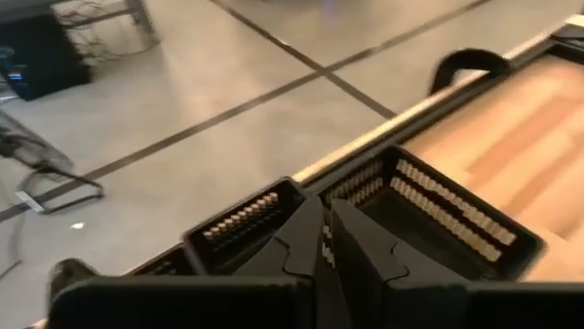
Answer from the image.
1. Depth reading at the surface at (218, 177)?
Around 149cm.
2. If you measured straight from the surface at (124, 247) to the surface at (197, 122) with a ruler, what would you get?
Around 79cm.
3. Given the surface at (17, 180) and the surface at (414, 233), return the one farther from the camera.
The surface at (17, 180).
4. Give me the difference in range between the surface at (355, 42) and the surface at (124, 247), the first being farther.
Around 105cm.
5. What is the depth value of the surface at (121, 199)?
Around 145cm.
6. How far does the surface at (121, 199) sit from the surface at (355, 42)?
Around 186cm.
